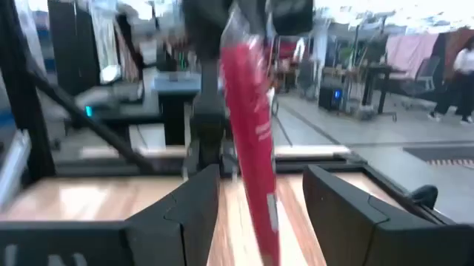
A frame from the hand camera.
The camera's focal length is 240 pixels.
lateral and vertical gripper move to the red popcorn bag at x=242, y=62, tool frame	left by 0.009 m, up by 0.046 m
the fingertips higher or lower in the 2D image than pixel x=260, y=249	higher
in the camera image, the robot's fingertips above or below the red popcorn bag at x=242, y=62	below
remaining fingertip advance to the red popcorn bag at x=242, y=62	0.046 m
